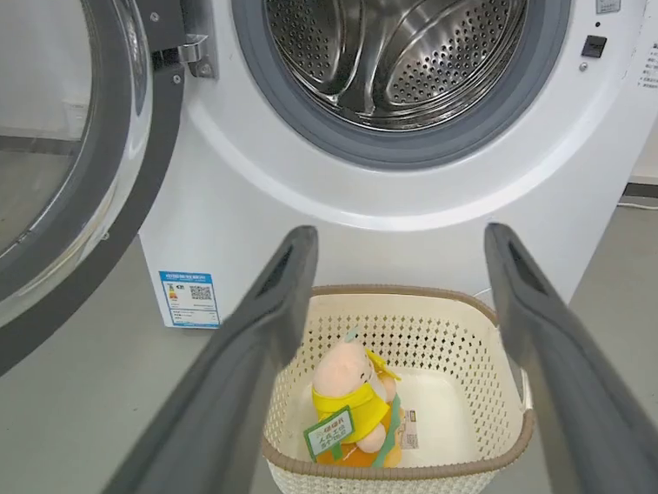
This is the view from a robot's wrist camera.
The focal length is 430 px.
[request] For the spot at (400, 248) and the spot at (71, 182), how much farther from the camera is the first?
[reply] 19.5 cm
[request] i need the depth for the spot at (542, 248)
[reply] 53.5 cm
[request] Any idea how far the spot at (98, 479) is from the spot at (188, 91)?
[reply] 45.5 cm
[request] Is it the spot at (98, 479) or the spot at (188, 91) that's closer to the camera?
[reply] The spot at (188, 91)
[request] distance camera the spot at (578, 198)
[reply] 48.4 cm
